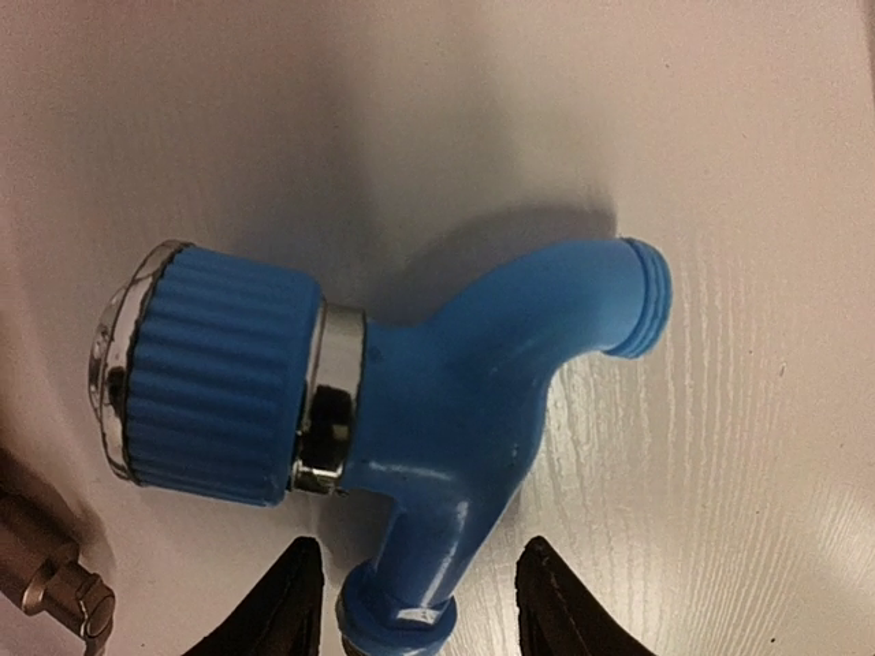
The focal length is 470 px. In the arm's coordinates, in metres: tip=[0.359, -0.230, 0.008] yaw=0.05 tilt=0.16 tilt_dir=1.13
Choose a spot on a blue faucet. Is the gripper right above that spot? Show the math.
Blue faucet: pixel (241, 388)
Spot straight below the gripper: (427, 555)
Gap right in the picture ~ -0.024 m
Gap up in the picture ~ 0.053 m
Picture right, in the arm's axes = (cos(yaw), sin(yaw)) = (cos(0.05), sin(0.05)) = (0.999, 0.050)
Picture up, in the arm's axes = (-sin(yaw), cos(yaw)) = (-0.050, 0.999)
Move = gap right * picture right + gap up * picture up = -0.024 * (0.999, 0.050) + 0.053 * (-0.050, 0.999) = (-0.027, 0.052) m
Goal = tip + move = (0.359, -0.230) + (-0.027, 0.052) = (0.332, -0.178) m
Length of the move = sqrt((-0.027)**2 + 0.052**2) = 0.059 m
Lined up (within 0.02 m)? 0.059 >= 0.02, so no
